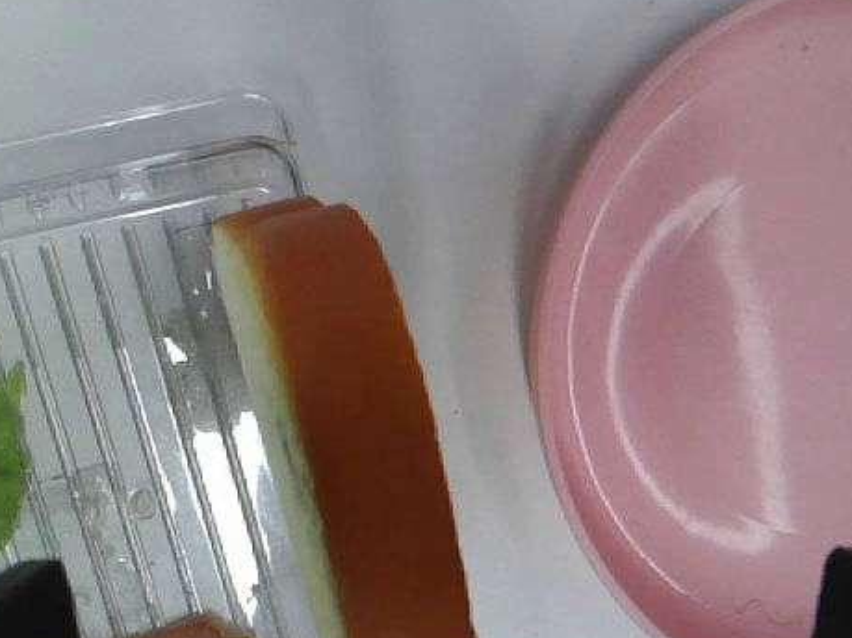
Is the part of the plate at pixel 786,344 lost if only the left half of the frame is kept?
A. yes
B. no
A
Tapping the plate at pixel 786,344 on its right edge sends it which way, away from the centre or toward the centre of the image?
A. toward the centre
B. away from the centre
A
